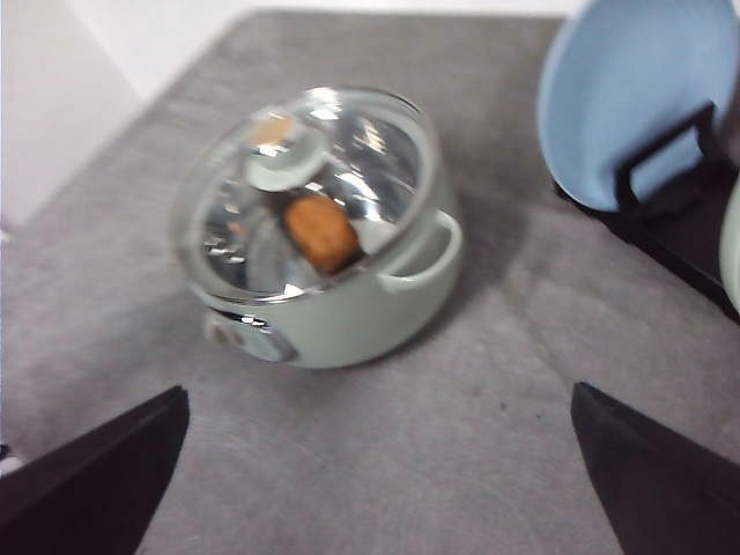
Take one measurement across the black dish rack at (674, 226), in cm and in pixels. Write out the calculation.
True span ≈ 13.7 cm
Opposite edges: (636, 151), (714, 303)
Apparent span = √((714 − 636)² + (303 − 151)²) = 171 px
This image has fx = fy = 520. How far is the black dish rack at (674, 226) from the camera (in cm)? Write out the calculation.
Distance from the camera = focal length × true span ÷ apparent span = 520 × 13.7 ÷ 171 = 41.7 cm
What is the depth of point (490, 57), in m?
0.69
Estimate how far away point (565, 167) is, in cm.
44.6
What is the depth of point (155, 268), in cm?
65.2
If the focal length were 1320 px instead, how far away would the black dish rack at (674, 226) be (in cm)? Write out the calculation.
Distance from the camera = focal length × true span ÷ apparent span = 1320 × 13.7 ÷ 171 = 105.8 cm
